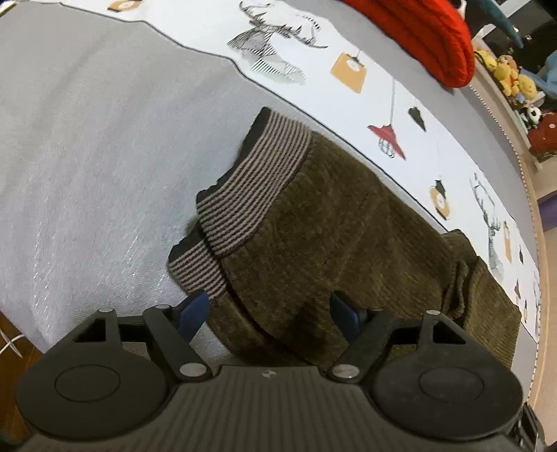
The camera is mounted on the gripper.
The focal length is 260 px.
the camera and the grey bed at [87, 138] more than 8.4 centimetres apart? yes
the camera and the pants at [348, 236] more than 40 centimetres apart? no
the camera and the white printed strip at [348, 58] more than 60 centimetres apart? no
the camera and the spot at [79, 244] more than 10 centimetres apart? yes
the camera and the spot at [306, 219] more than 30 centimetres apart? no
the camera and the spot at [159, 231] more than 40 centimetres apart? no
